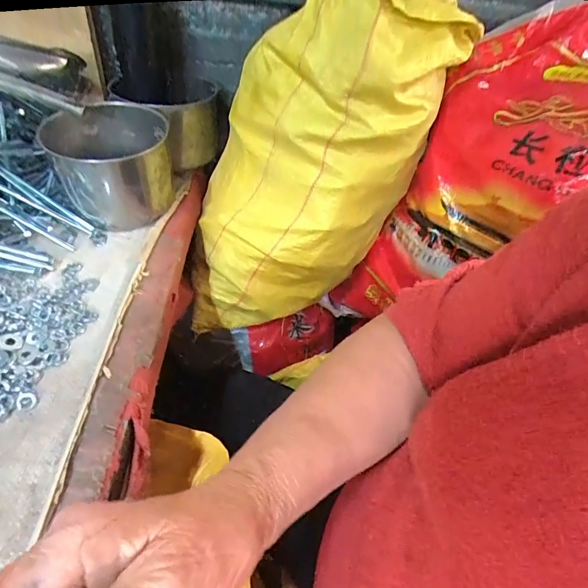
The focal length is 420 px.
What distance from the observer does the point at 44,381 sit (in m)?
0.347

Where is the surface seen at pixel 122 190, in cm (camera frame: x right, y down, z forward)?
(-18.8, -11.3, 46.4)

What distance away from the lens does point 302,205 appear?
1.582ft

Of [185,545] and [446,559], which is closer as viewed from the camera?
[185,545]

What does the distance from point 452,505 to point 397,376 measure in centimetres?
10.6

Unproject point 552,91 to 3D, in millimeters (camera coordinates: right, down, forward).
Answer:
(316, -248, 518)

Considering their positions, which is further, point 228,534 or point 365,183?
point 365,183

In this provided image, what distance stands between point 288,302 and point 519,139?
0.336 m

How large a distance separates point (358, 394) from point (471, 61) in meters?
0.430

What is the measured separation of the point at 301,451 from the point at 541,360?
13.1 centimetres

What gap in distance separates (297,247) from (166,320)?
0.178 m

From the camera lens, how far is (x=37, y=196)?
452 millimetres

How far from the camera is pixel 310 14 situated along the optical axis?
0.400m

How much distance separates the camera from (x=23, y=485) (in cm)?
29.4

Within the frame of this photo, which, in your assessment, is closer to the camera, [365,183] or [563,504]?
[563,504]

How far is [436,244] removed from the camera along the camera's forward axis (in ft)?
1.705

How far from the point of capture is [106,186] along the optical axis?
0.451 meters

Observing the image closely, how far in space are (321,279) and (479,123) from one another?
26.3 cm

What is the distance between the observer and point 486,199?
470 mm

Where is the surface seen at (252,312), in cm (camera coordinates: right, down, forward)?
(-5.6, 2.6, 57.5)

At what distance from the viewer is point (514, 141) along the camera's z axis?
46.1cm

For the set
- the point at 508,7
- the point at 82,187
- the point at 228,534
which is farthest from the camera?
the point at 508,7

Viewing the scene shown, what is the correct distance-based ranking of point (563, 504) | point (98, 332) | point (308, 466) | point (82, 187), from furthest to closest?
point (82, 187), point (98, 332), point (308, 466), point (563, 504)
